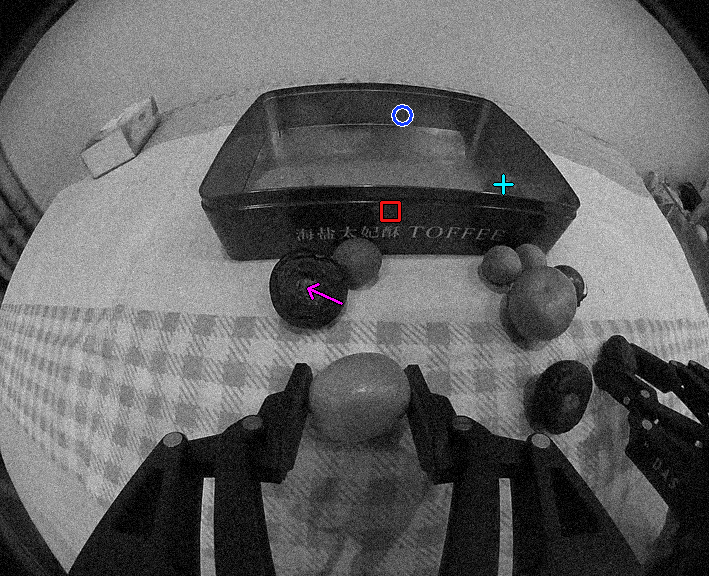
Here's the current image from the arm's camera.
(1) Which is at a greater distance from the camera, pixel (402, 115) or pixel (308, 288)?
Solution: pixel (402, 115)
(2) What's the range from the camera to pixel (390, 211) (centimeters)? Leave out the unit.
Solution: 13.0
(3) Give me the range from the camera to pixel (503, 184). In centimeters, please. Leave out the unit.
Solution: 16.0
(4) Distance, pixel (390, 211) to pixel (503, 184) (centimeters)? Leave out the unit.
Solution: 10.0
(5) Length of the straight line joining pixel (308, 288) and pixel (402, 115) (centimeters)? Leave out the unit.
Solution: 22.6
